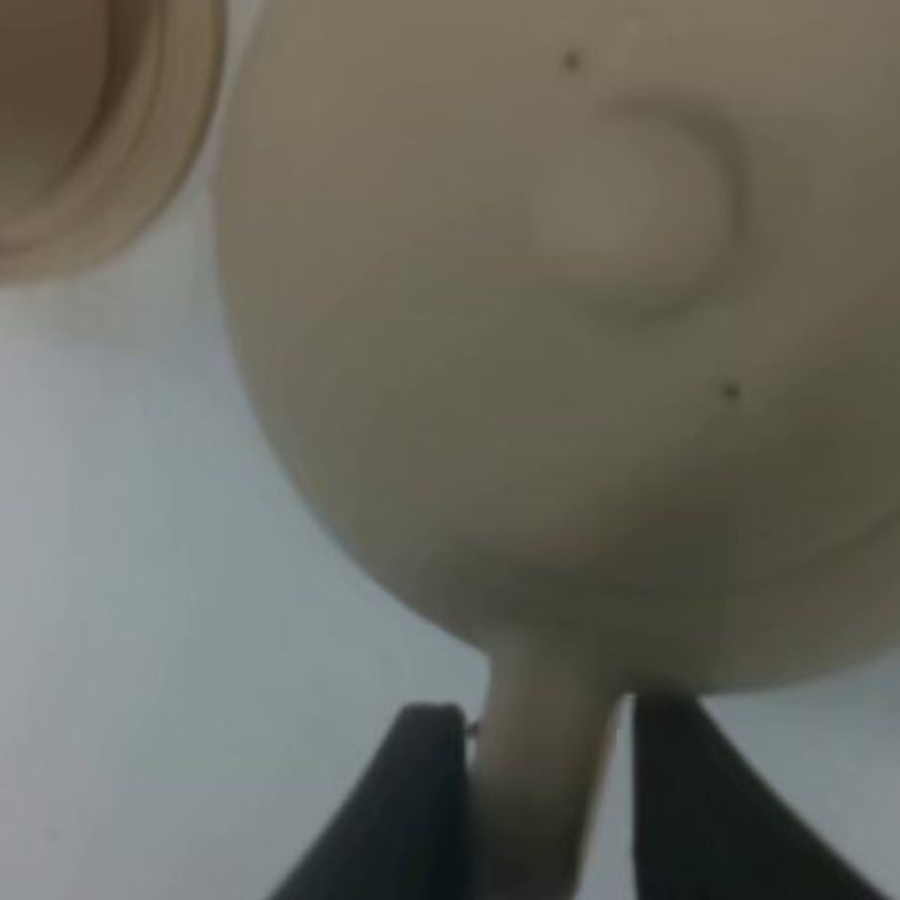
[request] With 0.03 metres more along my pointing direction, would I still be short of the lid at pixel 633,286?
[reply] no
